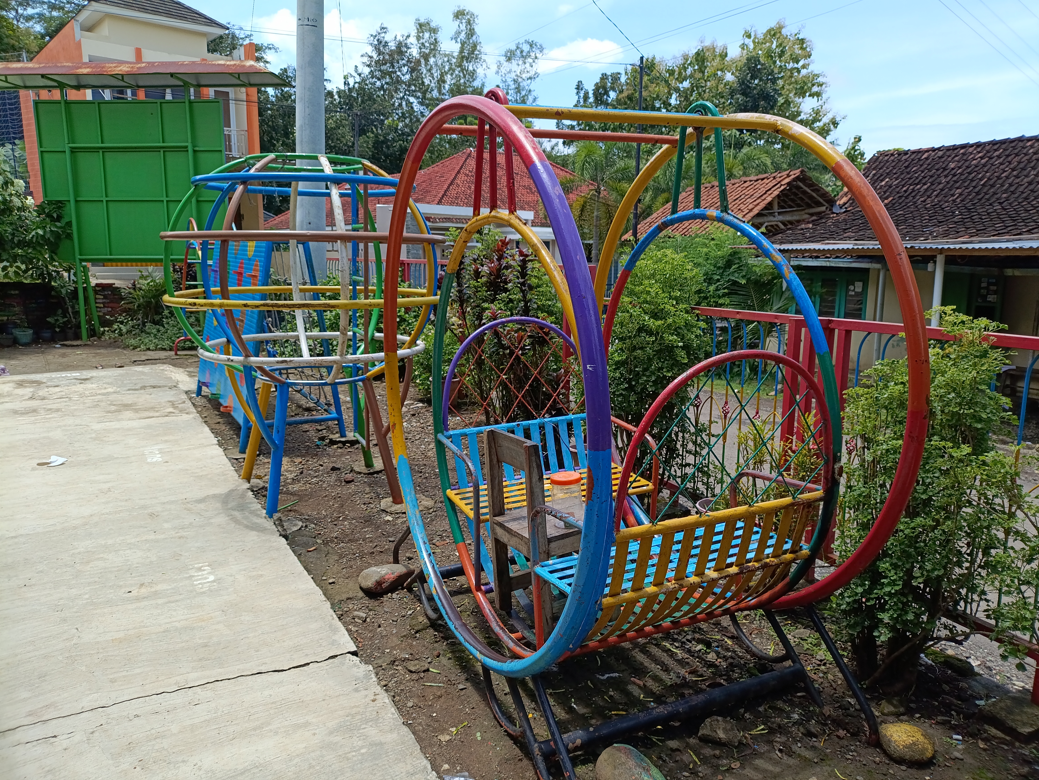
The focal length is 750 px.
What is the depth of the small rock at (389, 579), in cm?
324.9
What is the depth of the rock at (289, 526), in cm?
391.8
